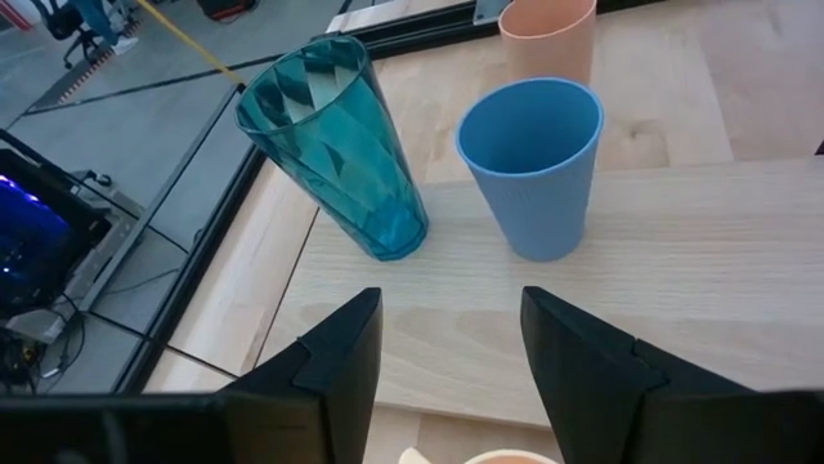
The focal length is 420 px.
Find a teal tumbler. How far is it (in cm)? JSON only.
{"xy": [341, 133], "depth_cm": 23.9}
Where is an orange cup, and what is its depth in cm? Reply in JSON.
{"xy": [556, 44], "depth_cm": 32.4}
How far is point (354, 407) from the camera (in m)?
0.076
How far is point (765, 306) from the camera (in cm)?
23.7
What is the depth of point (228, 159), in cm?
227.6
